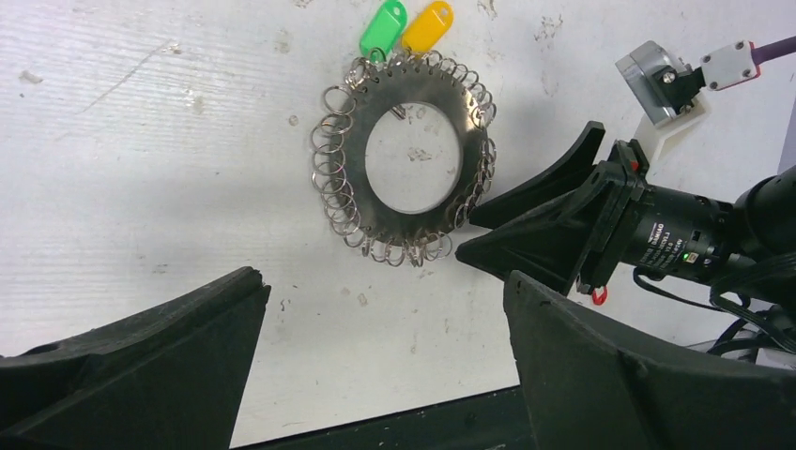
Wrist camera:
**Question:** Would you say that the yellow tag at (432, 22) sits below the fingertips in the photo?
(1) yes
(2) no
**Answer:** 2

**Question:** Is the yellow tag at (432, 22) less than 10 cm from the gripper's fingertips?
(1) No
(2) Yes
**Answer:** 1

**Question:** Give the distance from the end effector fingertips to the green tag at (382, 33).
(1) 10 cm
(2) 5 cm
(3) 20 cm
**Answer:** 3

